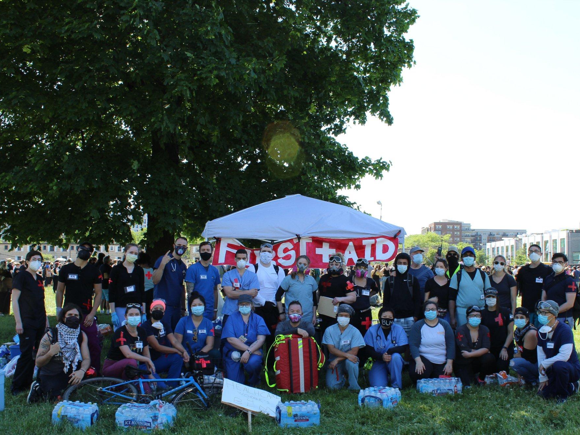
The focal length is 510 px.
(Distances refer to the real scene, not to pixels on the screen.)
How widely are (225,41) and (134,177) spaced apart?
11.8 feet

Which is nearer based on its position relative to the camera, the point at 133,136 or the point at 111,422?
the point at 111,422

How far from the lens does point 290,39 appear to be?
477 inches

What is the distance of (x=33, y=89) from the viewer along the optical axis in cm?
1089

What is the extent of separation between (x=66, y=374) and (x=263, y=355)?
3558mm

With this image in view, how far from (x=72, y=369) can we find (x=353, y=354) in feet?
13.2

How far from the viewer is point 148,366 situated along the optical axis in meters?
7.13

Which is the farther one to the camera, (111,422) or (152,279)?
(152,279)

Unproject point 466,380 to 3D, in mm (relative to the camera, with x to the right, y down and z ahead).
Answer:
(2704, 2502, 7785)

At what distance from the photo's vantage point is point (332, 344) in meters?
7.94

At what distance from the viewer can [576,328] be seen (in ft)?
44.9

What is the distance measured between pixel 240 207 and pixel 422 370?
248 inches

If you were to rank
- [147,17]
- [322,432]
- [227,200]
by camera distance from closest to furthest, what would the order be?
[322,432] < [147,17] < [227,200]

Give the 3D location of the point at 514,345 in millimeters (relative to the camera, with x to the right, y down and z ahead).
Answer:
(3614, 2064, 8174)

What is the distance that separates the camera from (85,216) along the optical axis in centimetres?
1149

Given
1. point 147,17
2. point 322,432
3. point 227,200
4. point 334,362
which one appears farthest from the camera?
point 227,200

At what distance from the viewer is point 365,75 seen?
13651 mm

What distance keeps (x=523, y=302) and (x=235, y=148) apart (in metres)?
7.66

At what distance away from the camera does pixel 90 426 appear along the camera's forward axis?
5.79 m

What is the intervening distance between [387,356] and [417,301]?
1265mm

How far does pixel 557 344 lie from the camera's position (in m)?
7.15

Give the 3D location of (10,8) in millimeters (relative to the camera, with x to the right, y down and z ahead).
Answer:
(-5929, -4442, 10867)

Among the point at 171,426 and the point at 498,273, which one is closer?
the point at 171,426
